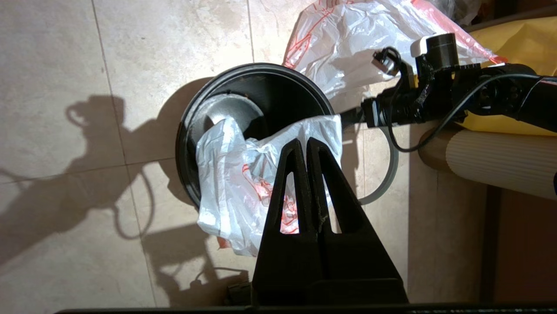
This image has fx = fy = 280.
shallower of the surface at (82, 157) and the surface at (506, 269)	The surface at (82, 157).
shallower of the surface at (363, 188) and the surface at (347, 18)	The surface at (347, 18).
shallower of the surface at (399, 134) and the surface at (400, 64)	The surface at (400, 64).
